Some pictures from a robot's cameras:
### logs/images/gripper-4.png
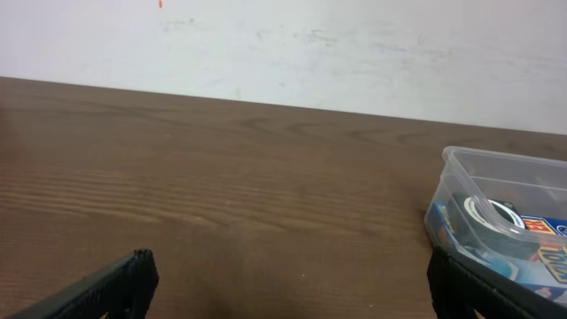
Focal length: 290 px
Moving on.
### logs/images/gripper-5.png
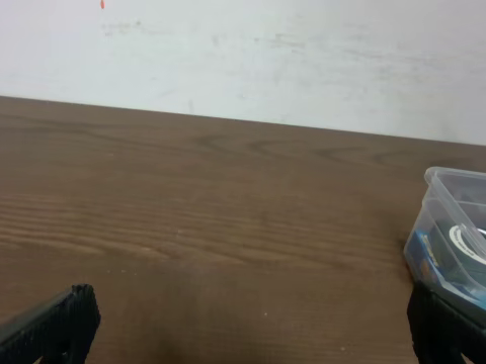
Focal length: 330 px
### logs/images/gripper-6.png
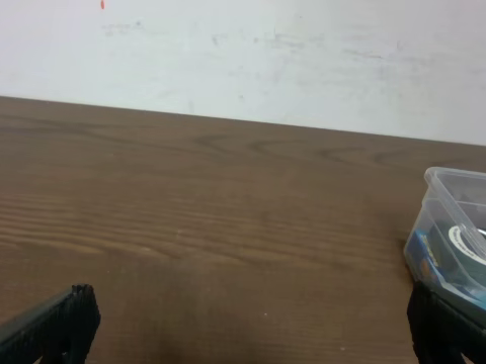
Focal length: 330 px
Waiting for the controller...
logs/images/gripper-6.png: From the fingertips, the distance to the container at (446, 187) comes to 26.5 cm.
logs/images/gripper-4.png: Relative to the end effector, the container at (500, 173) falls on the right.
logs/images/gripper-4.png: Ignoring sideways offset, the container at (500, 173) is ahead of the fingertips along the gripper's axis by 21.7 cm.
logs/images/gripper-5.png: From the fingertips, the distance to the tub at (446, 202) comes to 25.0 cm.
